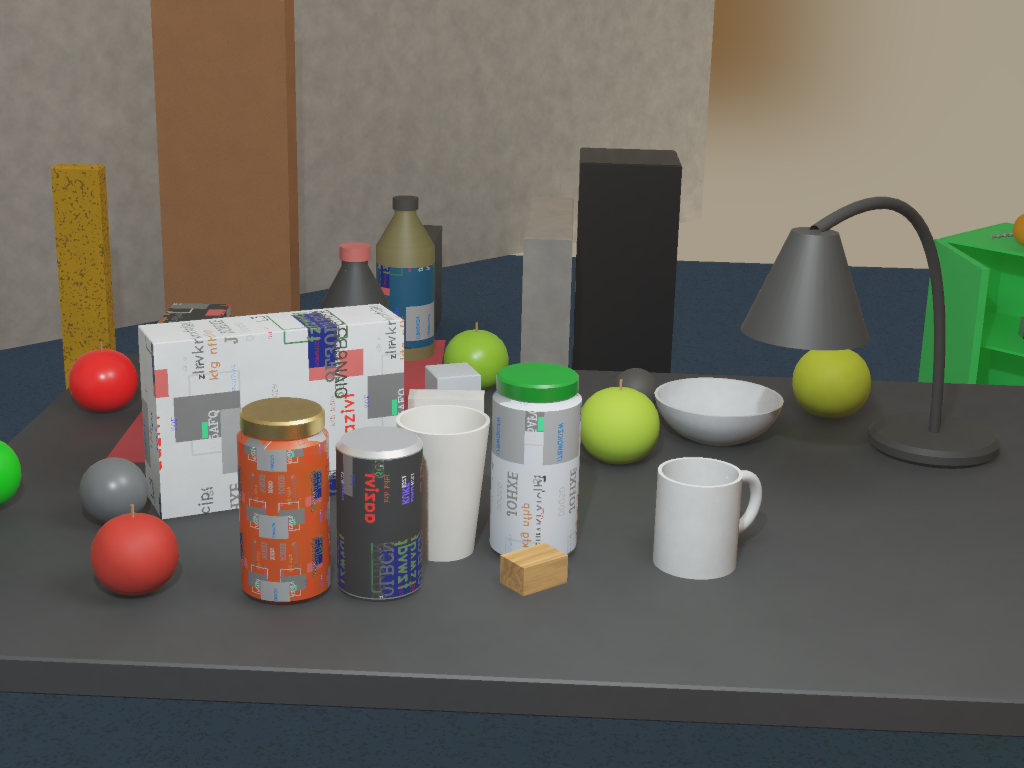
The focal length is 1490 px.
### How long is it, the jar located at <284, 500>, in inches? A rough figure will do.
6 in.

### Can I get the width of the jar located at <284, 500>, in inches? A rough figure will do.
3 in.

### Looking at this picture, how long is the can located at <379, 513>, in inches? A rough figure will do.
5 in.

### how far away is the can located at <379, 513> from the camera in this shot
In inches, please. A rough figure will do.
44 in.

